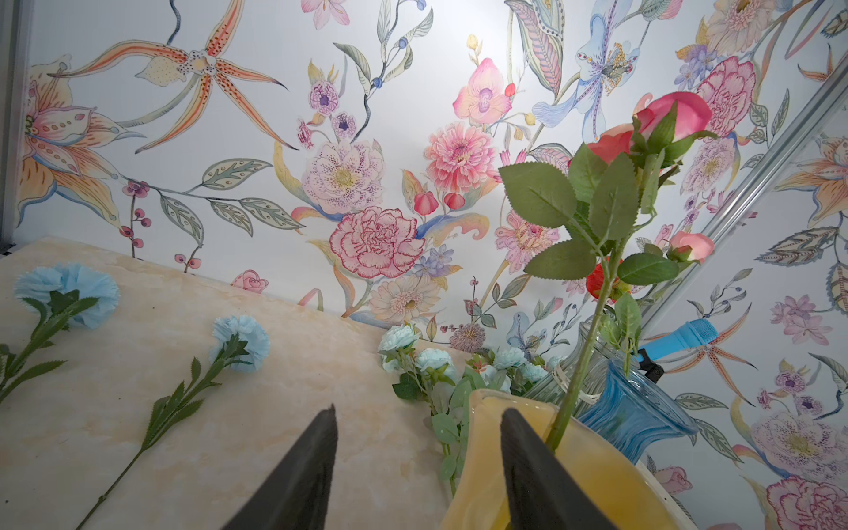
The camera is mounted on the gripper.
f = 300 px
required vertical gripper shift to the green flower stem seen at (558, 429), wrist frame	down: 81 mm
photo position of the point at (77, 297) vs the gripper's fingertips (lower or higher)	higher
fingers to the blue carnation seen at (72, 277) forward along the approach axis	187 mm
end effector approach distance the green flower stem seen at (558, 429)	55 mm
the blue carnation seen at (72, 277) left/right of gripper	left
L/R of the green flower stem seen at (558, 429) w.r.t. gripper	right
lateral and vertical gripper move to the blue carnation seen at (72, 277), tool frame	left: 338 mm / down: 57 mm
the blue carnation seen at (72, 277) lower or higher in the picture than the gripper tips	higher
